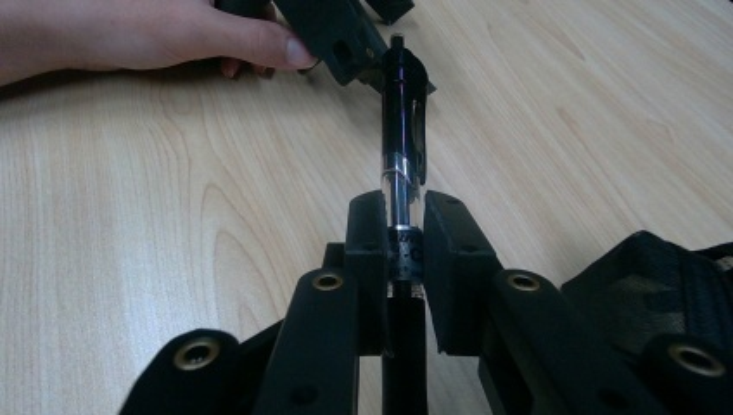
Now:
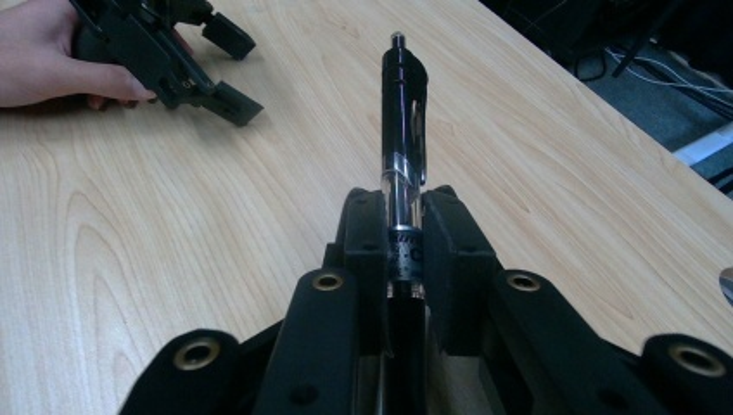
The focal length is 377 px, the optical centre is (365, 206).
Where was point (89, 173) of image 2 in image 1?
[224, 160]
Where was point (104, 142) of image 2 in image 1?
[239, 120]
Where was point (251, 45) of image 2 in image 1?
[409, 6]
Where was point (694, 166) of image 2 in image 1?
out of view
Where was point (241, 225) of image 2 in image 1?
hidden
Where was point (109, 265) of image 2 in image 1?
[256, 290]
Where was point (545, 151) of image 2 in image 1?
out of view
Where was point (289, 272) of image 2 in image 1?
hidden
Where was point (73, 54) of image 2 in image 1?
[216, 3]
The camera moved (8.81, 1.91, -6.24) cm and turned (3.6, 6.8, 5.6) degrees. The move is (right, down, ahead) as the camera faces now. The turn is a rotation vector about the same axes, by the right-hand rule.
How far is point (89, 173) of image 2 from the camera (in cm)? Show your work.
Match in image 1: (224, 160)
Lens distortion: small
Corrected for the turn = (224, 160) rotated by (-3.6, -6.8, -5.6) degrees = (168, 199)
Disparity in x = 168 - 89 = 79 px
Pixels from centre = 168 - 365 = -197 px
Depth = (focal length * move right - pixels from centre * move ahead) / disparity = (377 * 8.81 - (-197) * (-6.24)) / 79 = (3321.37 - 1229.28) / 79 = 2092.09 / 79 = 26.5 cm
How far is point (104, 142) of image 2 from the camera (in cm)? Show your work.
Match in image 1: (239, 120)
Lens distortion: small
Corrected for the turn = (239, 120) rotated by (-3.6, -6.8, -5.6) degrees = (182, 156)
Disparity in x = 182 - 104 = 78 px
Pixels from centre = 182 - 365 = -183 px
Depth = (focal length * move right - pixels from centre * move ahead) / disparity = (377 * 8.81 - (-183) * (-6.24)) / 78 = (3321.37 - 1141.92) / 78 = 2179.45 / 78 = 27.9 cm
